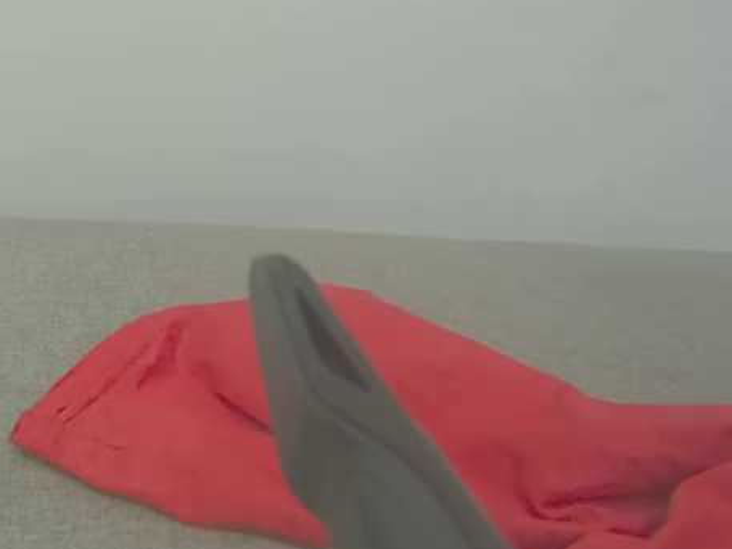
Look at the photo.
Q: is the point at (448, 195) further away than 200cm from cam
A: nope
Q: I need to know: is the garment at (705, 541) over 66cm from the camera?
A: nope
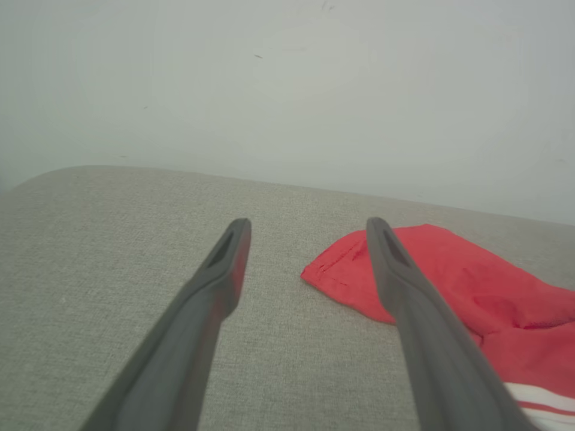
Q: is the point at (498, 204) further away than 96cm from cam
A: nope
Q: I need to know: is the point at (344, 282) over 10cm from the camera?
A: yep
